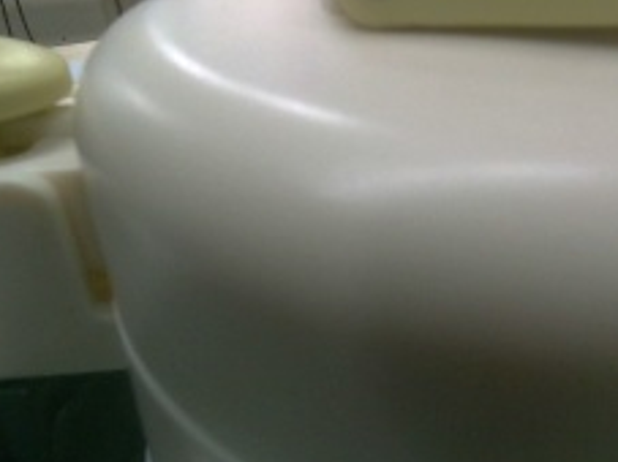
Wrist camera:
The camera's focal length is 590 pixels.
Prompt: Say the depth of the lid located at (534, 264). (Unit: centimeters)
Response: 4.2 centimeters

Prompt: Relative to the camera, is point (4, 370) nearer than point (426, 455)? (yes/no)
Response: no

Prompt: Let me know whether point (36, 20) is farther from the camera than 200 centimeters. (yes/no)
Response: no

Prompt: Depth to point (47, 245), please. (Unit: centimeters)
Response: 6.6 centimeters

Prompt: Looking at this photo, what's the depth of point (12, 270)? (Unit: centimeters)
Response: 6.8 centimeters

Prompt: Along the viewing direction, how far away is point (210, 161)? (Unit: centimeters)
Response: 5.0 centimeters

